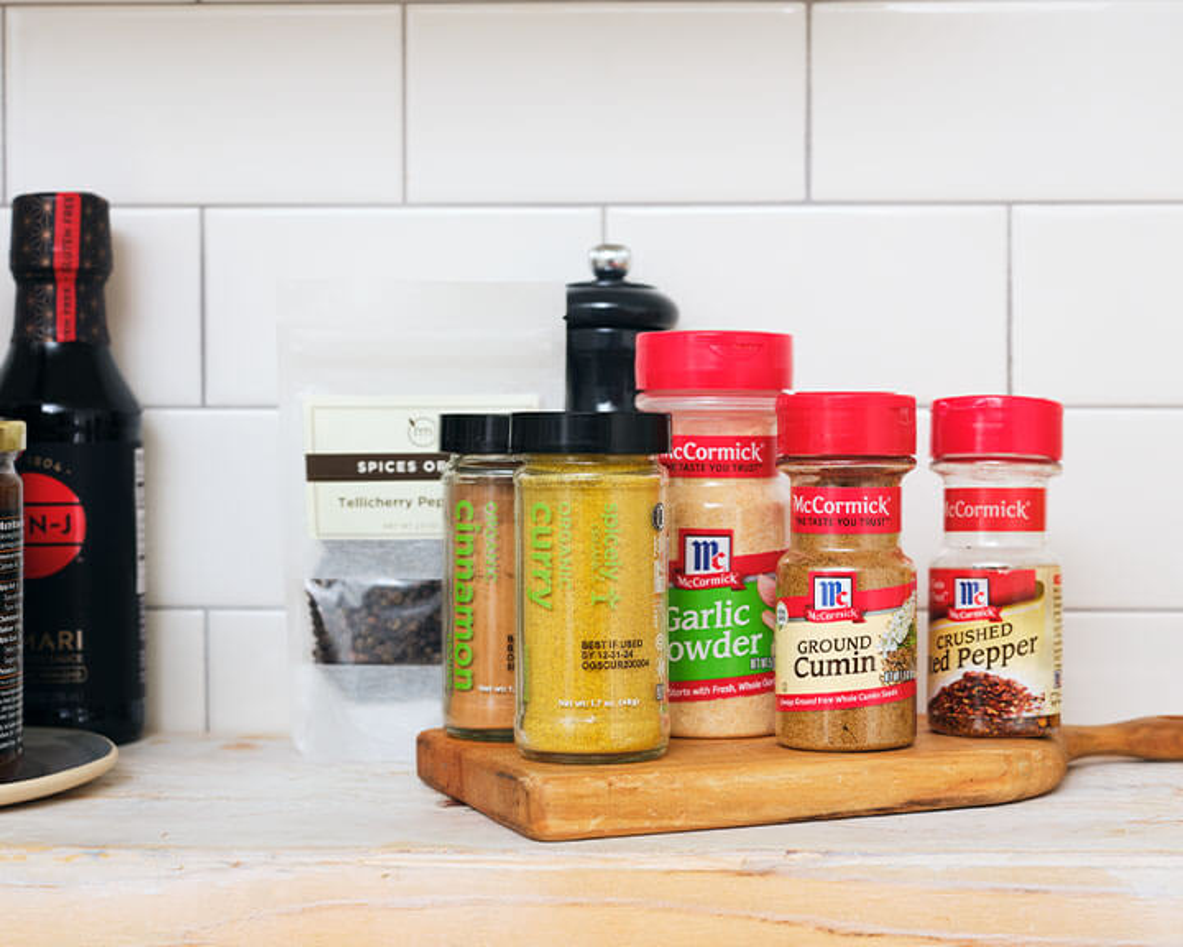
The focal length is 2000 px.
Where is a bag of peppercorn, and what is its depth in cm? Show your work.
Pixel: (388, 484)
Opposite edges: (329, 757), (431, 283)
Apparent span = √((431 - 329)² + (757 - 283)²) = 485 px
True span ≈ 17.2 cm
Distance from the camera = focal length · true span / apparent span = 2000 · 17.2 / 485 = 70.9 cm
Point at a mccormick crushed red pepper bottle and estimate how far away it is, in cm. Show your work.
Pixel: (994, 569)
Opposite edges: (994, 734), (998, 395)
Apparent span = √((998 - 994)² + (734 - 395)²) = 339 px
True span ≈ 11.0 cm
Distance from the camera = focal length · true span / apparent span = 2000 · 11.0 / 339 = 64.9 cm
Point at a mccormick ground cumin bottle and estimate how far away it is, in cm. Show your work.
Pixel: (845, 574)
Opposite edges: (845, 393), (845, 748)
Apparent span = 748 - 393 = 355 px
True span ≈ 11.1 cm
Distance from the camera = focal length · true span / apparent span = 2000 · 11.1 / 355 = 62.5 cm
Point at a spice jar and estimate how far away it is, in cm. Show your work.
Pixel: (722, 520)
Opposite edges: (715, 332), (725, 734)
Apparent span = √((725 - 715)² + (734 - 332)²) = 402 px
True span ≈ 13.0 cm
Distance from the camera = focal length · true span / apparent span = 2000 · 13.0 / 402 = 64.7 cm
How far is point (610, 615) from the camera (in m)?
0.597
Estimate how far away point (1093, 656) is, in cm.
77.2
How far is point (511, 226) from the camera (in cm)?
77.2
